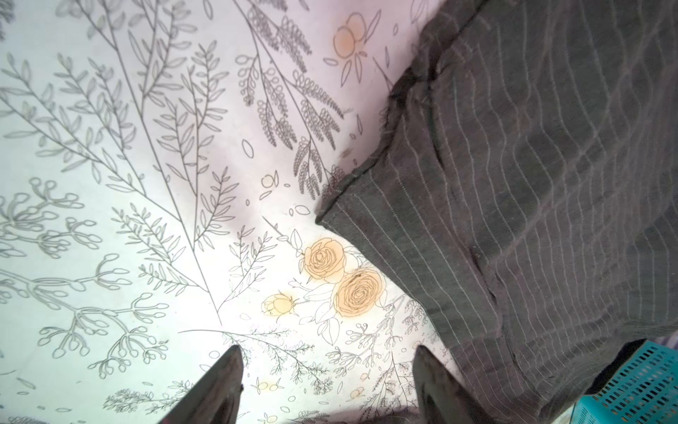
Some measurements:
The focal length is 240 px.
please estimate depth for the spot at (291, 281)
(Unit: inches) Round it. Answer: 6 in.
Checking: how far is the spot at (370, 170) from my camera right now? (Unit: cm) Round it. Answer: 12 cm.
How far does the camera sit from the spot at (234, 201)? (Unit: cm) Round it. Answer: 12 cm.
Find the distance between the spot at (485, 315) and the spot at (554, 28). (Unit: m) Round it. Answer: 0.18 m.
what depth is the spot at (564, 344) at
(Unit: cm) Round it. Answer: 33 cm.
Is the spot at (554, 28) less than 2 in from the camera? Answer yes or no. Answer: No.
